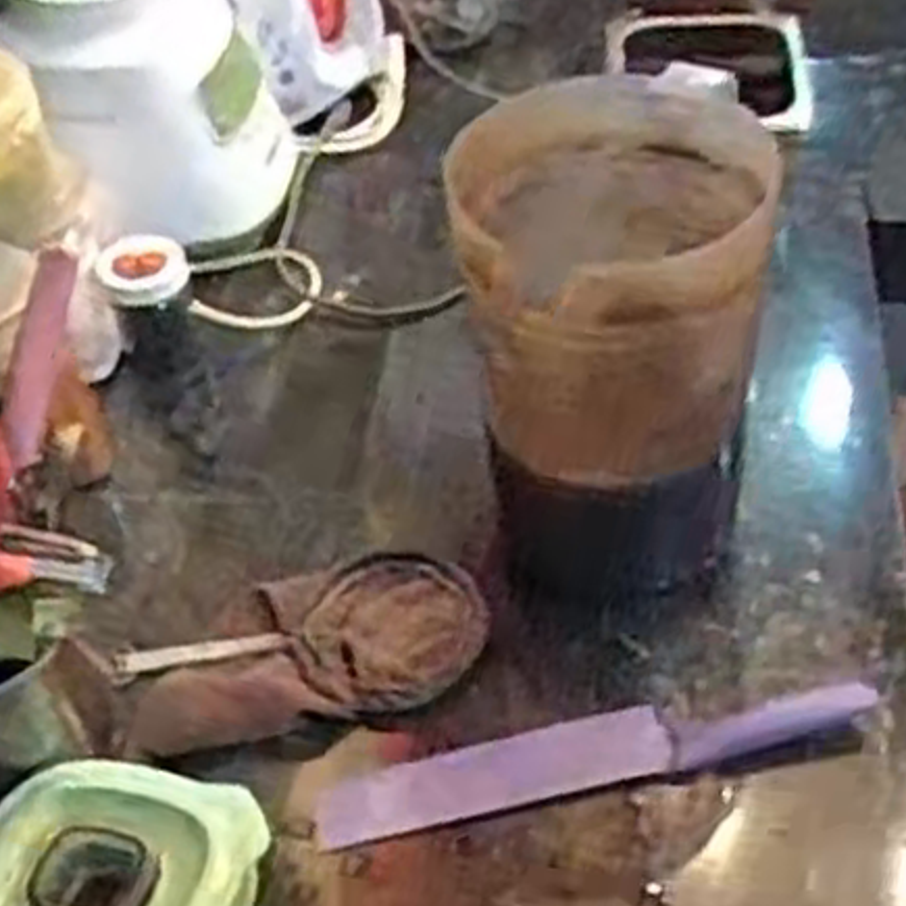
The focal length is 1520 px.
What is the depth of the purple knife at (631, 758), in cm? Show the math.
Edges: (316, 816), (879, 694)
True size parallel to the image plane ≈ 29.7 cm
Size in the image = √((879 - 316)² + (816 - 694)²) = 576 px
Depth = focal length × true size / size in the image = 1520 × 29.7 / 576 = 78.4 cm
